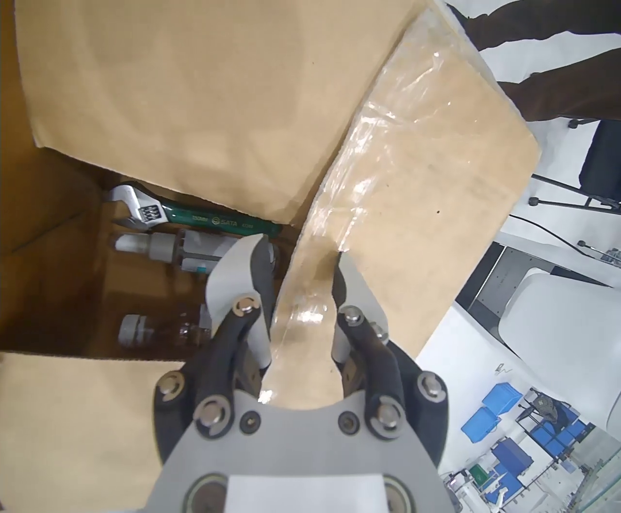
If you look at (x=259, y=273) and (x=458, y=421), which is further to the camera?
(x=458, y=421)

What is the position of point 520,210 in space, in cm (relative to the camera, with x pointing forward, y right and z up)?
(137.4, 137.9, 31.1)

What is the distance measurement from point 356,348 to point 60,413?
6.46 inches

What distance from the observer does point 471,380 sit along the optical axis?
2.503m

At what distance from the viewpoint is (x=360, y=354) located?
0.246ft

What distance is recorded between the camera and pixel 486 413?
277.2cm

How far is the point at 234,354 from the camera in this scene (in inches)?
2.92

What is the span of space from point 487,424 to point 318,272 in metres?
4.082

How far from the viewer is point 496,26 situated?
26.44 inches

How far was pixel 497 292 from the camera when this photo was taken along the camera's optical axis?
0.646 m

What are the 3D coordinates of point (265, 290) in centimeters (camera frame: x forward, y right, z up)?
(11.0, -1.7, -1.4)

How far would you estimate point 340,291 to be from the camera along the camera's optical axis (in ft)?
0.369

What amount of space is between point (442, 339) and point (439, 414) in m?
2.078

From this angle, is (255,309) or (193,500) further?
(255,309)

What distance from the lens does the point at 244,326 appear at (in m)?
0.085

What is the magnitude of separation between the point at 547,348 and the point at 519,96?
0.814 metres

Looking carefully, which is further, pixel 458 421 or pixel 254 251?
pixel 458 421

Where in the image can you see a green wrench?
[194, 217]
